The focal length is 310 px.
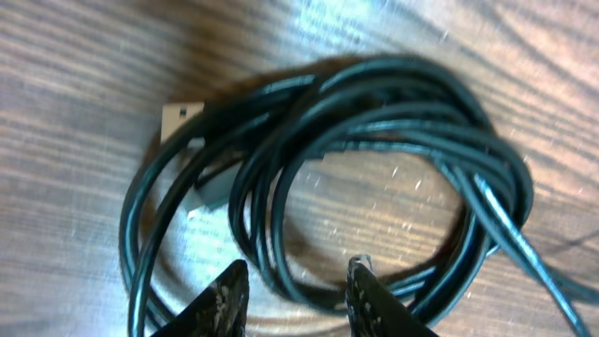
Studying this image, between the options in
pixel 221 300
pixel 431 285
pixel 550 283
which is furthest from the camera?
pixel 431 285

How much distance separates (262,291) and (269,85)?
0.09m

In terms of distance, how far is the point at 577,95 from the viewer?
0.397 ft

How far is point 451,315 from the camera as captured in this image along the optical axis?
16.3 centimetres

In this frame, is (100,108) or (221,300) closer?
(221,300)

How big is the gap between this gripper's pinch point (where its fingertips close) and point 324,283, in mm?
47

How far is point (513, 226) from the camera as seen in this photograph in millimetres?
115

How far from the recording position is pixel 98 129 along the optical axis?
95mm

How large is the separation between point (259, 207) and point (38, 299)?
0.313ft

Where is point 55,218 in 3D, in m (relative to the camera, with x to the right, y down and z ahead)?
(-0.084, 0.017, 0.103)

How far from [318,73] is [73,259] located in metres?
0.11

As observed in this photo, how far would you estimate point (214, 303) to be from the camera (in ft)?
0.21

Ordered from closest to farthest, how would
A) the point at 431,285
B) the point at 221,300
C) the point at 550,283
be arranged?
1. the point at 221,300
2. the point at 550,283
3. the point at 431,285

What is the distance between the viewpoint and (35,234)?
104 mm

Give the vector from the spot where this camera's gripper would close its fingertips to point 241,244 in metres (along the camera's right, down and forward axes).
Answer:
(-0.020, -0.007, 0.013)

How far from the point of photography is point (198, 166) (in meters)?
0.10

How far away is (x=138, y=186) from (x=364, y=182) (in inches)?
3.14

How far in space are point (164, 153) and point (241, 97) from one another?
0.098 feet

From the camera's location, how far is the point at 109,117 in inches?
3.69

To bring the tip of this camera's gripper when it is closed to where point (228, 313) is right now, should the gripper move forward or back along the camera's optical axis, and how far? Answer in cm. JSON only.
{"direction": "back", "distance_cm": 2.3}

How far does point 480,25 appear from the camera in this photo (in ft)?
0.34

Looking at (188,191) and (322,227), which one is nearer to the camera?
(188,191)

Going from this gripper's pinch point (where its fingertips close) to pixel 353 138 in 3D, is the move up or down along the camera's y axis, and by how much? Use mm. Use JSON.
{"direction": "up", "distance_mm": 44}

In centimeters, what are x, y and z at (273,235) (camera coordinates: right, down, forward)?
(-0.9, 2.3, 10.4)

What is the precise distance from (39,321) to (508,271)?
0.21 meters

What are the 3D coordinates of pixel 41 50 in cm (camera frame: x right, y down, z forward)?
(-7.2, -3.3, 8.4)
